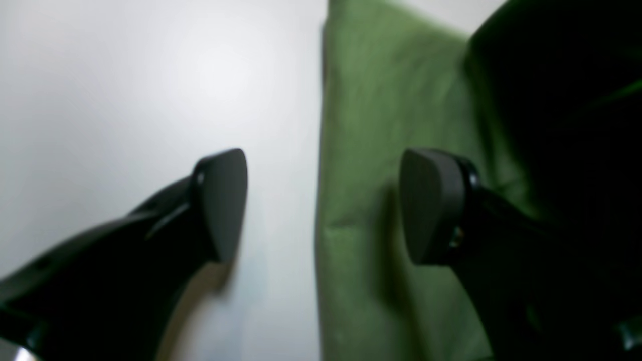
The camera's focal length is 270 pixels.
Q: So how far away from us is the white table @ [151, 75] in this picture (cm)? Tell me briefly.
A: Maybe 11.4 cm.
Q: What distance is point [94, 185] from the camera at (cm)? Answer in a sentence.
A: The camera is 10.4 cm from point [94, 185].
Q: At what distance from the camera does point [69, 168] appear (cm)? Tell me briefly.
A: About 10.2 cm from the camera.
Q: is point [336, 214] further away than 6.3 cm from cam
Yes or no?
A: Yes
